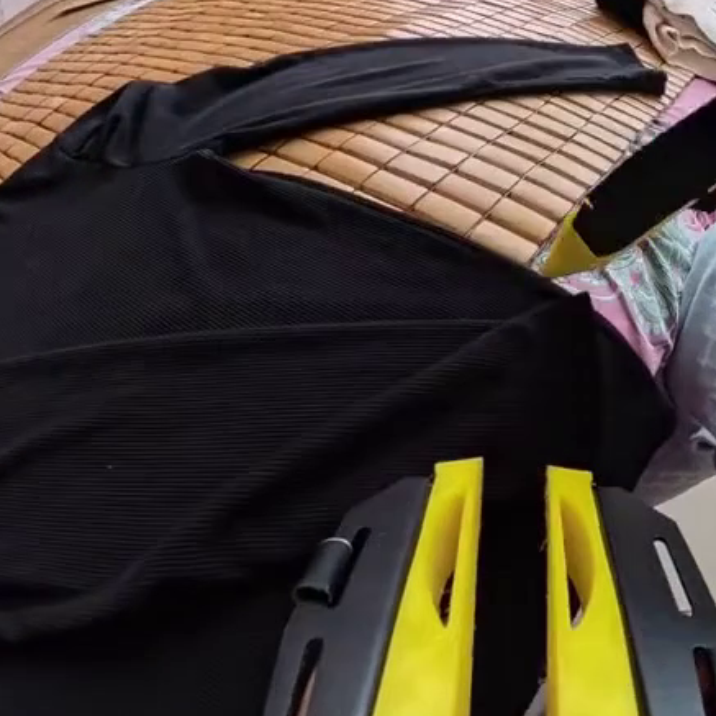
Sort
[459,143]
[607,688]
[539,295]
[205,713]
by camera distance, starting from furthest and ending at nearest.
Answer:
1. [459,143]
2. [539,295]
3. [205,713]
4. [607,688]

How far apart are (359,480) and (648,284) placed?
21.6 centimetres

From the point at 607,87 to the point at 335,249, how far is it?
1.056 feet

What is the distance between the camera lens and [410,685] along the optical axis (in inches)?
2.34

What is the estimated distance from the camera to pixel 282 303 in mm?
235

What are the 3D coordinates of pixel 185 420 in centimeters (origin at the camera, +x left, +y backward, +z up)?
(7.8, -20.7, -2.4)

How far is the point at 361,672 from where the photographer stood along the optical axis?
0.06m

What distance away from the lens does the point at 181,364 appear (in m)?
0.22

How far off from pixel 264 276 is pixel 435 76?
244 mm

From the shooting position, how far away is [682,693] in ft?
0.14

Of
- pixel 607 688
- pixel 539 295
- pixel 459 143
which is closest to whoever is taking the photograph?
pixel 607 688

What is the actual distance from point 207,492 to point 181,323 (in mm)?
91

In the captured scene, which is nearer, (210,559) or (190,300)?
(210,559)

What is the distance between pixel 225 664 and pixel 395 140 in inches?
12.56

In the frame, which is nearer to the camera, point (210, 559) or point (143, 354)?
point (210, 559)

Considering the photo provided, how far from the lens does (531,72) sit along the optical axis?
1.178 feet

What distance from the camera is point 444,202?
273 mm

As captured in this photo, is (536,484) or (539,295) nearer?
(536,484)

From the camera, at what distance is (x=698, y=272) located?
0.864ft

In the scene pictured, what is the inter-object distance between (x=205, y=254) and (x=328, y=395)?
0.401ft

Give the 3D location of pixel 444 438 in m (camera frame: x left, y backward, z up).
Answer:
(-0.035, -0.187, -0.033)

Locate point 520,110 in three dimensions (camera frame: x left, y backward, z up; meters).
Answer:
(-0.113, -0.337, 0.205)

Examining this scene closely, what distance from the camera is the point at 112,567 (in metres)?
0.17
